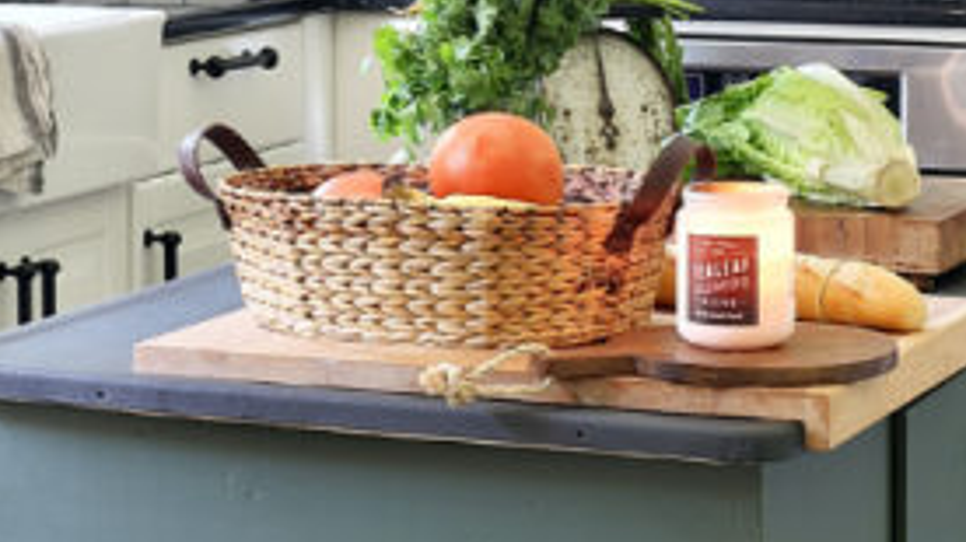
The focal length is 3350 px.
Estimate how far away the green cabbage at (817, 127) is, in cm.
302.1
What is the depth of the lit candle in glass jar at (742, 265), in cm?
261.3
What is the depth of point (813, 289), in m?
2.756
